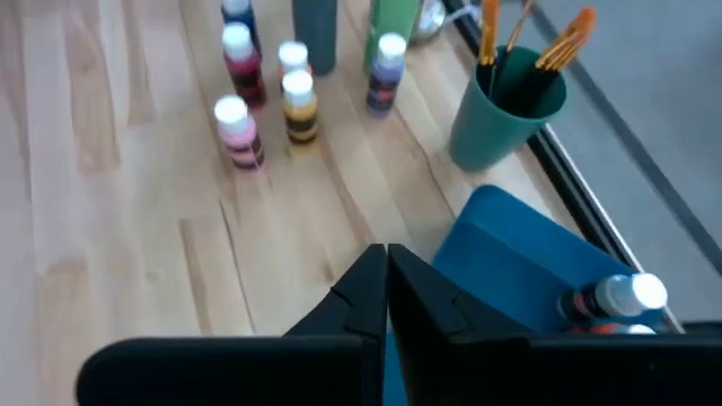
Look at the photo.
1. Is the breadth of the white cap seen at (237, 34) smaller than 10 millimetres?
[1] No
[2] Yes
[1]
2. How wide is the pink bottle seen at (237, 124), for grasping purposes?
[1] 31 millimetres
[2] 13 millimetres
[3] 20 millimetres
[1]
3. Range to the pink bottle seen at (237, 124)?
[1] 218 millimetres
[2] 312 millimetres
[2]
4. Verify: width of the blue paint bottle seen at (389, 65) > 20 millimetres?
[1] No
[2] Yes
[2]
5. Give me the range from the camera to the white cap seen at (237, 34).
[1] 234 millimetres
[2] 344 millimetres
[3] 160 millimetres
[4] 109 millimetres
[2]
